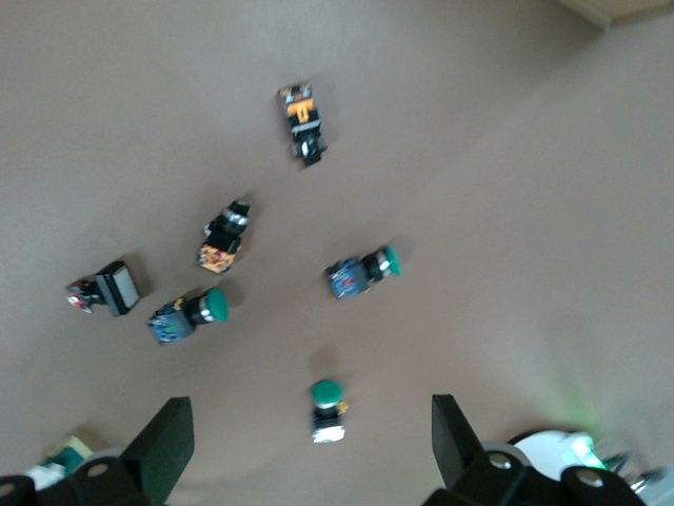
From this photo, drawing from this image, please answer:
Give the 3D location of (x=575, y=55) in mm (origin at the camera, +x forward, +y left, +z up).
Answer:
(439, -257, 217)

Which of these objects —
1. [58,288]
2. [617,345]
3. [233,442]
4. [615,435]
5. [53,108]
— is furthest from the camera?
[615,435]

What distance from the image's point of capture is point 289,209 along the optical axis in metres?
0.44

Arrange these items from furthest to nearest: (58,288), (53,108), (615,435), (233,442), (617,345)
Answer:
(615,435), (617,345), (233,442), (58,288), (53,108)

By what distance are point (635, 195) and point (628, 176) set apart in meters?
0.03

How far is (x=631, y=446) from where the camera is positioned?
0.67 metres

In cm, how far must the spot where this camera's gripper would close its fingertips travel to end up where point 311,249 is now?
30.7

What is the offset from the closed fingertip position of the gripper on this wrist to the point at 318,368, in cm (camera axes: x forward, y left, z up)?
(35.5, 1.6, -8.5)

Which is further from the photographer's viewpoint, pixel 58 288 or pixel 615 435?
pixel 615 435

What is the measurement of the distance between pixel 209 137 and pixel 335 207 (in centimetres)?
14.8

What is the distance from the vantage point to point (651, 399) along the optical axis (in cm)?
64.3

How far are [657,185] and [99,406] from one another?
0.74 metres

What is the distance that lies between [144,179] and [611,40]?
0.52m

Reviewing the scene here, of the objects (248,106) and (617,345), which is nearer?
(248,106)

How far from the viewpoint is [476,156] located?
45.9 centimetres

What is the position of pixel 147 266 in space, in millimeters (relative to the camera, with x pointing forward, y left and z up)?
(438, 207, -12)

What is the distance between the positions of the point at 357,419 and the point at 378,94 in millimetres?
415

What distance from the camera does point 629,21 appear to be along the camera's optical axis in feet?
1.43

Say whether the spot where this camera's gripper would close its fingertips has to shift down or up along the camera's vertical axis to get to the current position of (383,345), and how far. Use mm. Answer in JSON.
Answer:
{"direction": "down", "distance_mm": 57}

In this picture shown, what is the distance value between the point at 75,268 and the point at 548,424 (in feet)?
2.23

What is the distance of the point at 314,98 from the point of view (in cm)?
41.0

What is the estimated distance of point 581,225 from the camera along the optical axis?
0.51 m

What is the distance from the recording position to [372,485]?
0.60 metres

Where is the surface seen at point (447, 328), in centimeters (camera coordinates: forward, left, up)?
(53.2, -14.0, -9.6)

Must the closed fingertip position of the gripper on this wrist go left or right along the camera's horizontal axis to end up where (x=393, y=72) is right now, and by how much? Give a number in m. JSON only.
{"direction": "right", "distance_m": 0.066}

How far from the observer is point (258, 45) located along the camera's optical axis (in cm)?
38.5
